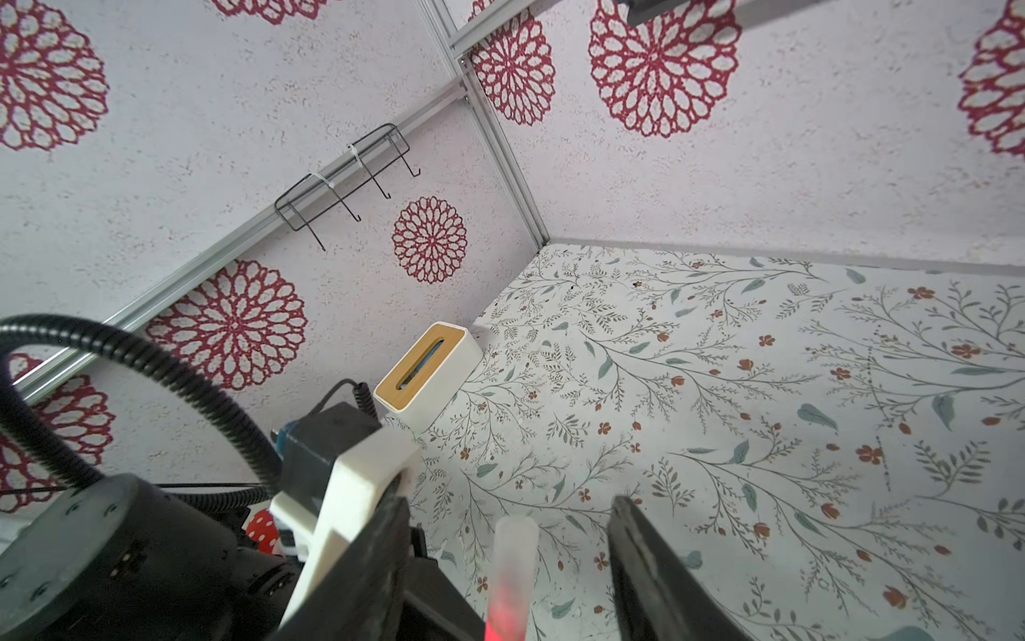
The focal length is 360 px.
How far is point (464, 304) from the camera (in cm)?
84.0
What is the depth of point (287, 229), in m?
0.61
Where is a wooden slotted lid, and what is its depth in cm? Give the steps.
Position in the image: (427, 369)
Endpoints: (387, 402), (450, 326)
Apparent size = √((450 - 387)² + (402 - 326)²) = 99 px
True size ≈ 16.6 cm
Distance from the camera = focal length · true size / apparent size = 360 · 16.6 / 99 = 60.4 cm
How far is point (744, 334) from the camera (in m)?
0.44
